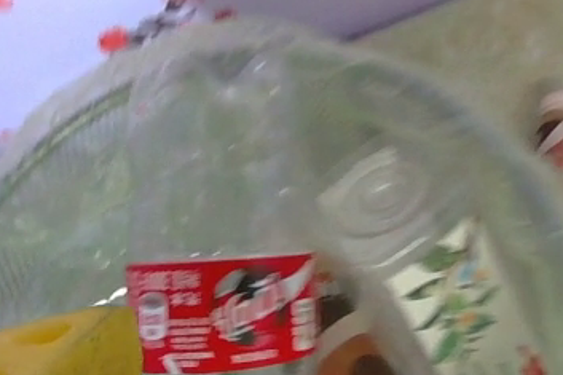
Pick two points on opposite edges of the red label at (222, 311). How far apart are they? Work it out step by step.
Real size ≈ 3.2 cm
Edge pixels: (219, 258), (227, 371)
Size in the image = √((227 − 219)² + (371 − 258)²) = 113 px
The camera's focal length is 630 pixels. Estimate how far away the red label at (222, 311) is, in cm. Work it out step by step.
Depth = focal length × real size / size in the image = 630 × 3.2 / 113 = 17.8 cm
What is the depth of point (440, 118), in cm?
22.2
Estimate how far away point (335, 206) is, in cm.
23.9
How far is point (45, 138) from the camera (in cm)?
26.1
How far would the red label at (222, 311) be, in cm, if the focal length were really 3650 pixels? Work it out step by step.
Depth = focal length × real size / size in the image = 3650 × 3.2 / 113 = 103.4 cm
